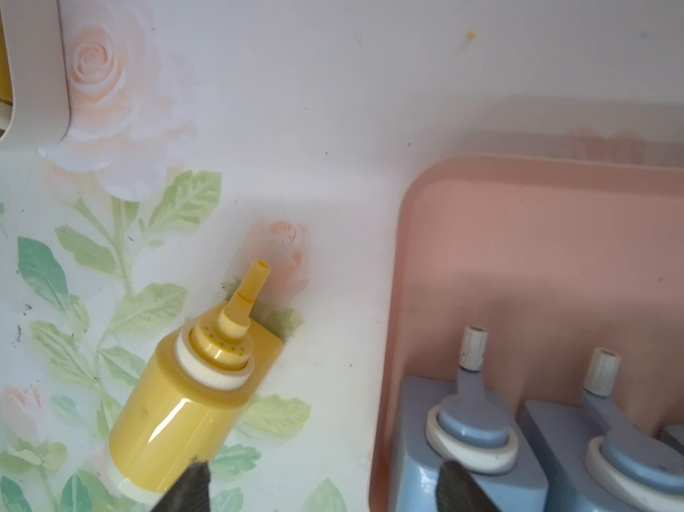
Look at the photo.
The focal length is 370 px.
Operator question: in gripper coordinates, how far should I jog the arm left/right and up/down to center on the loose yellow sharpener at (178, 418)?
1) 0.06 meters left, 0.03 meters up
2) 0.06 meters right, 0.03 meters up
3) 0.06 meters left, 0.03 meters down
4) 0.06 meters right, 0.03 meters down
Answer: 3
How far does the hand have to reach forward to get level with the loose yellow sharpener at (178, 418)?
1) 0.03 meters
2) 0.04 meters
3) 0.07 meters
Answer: 2
